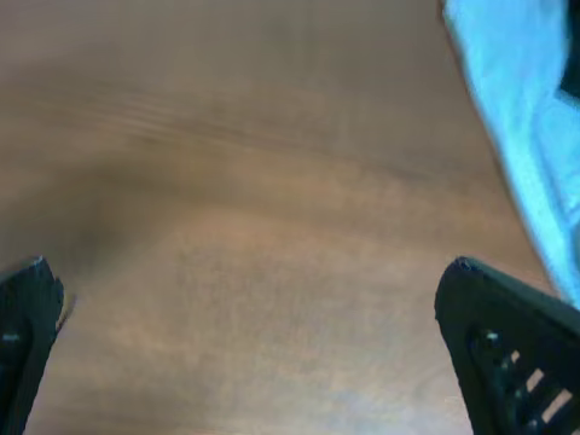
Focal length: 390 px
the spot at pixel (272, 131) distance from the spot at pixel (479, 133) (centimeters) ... 20.8
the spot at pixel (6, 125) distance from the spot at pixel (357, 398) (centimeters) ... 36.8
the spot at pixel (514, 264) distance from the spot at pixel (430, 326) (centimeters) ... 10.1
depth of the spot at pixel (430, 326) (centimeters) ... 32.2
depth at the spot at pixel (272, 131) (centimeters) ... 36.7
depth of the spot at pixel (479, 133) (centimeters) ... 40.9
